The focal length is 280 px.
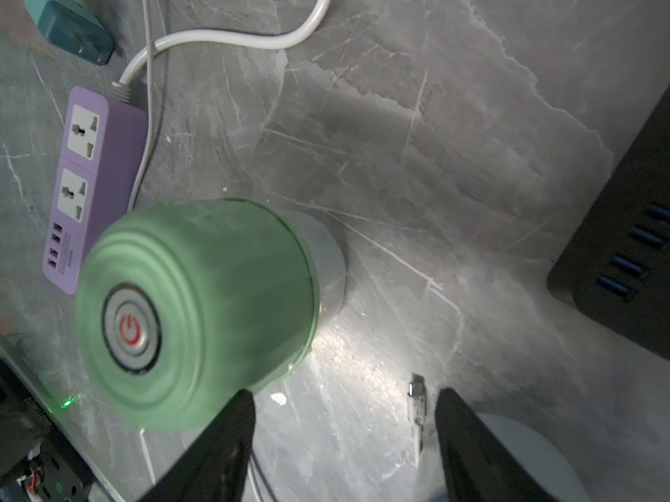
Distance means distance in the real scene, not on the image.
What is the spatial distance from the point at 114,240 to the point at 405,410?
17.7cm

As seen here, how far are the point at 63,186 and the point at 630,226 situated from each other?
376mm

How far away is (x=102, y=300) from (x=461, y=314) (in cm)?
17.0

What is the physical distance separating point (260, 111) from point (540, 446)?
0.254m

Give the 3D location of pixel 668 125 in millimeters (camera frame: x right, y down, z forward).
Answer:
(143, -50, 117)

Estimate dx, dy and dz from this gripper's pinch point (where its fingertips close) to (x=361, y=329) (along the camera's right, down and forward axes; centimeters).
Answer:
(1.6, 0.0, 9.0)

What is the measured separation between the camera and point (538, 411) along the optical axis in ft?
0.508

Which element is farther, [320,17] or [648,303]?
[320,17]

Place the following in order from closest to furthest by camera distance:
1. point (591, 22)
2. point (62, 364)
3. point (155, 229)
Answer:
1. point (155, 229)
2. point (591, 22)
3. point (62, 364)

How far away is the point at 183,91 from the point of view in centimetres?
22.4

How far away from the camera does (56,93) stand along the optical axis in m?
0.283

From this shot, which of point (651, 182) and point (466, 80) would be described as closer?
point (651, 182)

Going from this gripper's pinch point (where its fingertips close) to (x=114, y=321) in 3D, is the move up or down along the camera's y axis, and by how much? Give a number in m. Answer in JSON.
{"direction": "up", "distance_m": 0.025}

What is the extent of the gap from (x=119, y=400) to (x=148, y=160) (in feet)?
0.673

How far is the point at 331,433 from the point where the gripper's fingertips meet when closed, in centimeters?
12.6

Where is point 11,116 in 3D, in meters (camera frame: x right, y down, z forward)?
(-0.361, -0.140, 0.313)

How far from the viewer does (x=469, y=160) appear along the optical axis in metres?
0.157

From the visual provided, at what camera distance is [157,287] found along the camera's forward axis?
91mm

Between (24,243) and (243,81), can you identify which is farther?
(24,243)

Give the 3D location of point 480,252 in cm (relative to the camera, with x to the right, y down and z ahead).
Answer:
(8.2, 0.0, 15.8)

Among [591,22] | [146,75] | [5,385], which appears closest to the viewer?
[591,22]

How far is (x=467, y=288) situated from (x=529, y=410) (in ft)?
0.229

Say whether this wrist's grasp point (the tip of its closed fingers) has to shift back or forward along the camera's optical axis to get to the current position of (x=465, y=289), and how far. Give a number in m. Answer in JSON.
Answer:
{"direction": "forward", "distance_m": 0.066}

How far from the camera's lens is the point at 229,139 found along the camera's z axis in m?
0.212

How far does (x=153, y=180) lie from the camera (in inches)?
9.58

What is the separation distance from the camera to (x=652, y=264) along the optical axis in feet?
0.360

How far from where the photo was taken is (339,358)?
19.4cm
